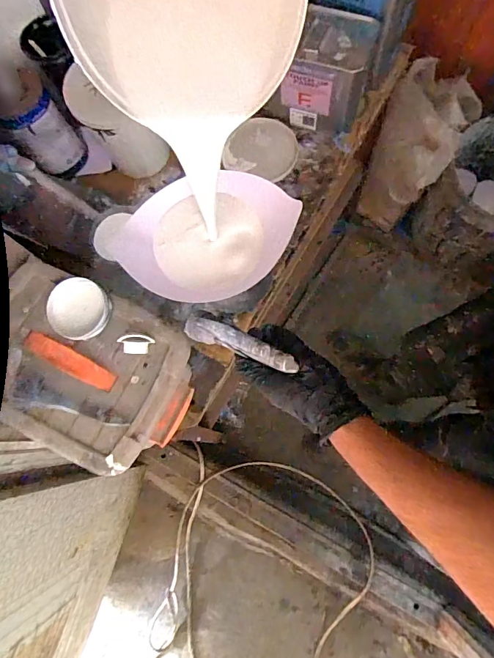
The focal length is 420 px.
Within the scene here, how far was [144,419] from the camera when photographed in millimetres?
522

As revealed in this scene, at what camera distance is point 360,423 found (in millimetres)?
368

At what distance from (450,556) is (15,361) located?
533 mm

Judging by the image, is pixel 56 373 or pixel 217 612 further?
pixel 217 612

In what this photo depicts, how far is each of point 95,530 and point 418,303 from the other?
1.099 meters

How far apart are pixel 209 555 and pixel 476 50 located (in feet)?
4.828

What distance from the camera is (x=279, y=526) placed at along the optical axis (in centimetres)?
111.6

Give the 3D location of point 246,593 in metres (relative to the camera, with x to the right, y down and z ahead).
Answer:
(-0.001, 0.761, 1.204)

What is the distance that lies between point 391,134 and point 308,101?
43.9 centimetres

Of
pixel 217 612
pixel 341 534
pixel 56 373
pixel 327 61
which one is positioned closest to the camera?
pixel 56 373

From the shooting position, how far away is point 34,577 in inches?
27.50

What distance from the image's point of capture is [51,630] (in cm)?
83.2

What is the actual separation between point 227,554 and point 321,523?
0.314 m

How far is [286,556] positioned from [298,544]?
71 mm

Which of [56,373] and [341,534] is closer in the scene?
[56,373]

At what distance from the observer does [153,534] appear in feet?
4.112

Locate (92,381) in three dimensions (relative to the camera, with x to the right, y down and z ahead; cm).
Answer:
(-19.8, 6.7, 53.9)

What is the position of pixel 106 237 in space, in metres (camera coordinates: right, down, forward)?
(-0.220, -0.143, 0.657)

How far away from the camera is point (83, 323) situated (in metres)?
0.540

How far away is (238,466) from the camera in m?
1.188

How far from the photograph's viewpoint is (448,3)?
0.875 metres

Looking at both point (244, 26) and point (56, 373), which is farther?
point (56, 373)

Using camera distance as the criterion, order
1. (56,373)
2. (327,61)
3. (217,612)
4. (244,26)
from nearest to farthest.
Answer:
(244,26), (56,373), (327,61), (217,612)
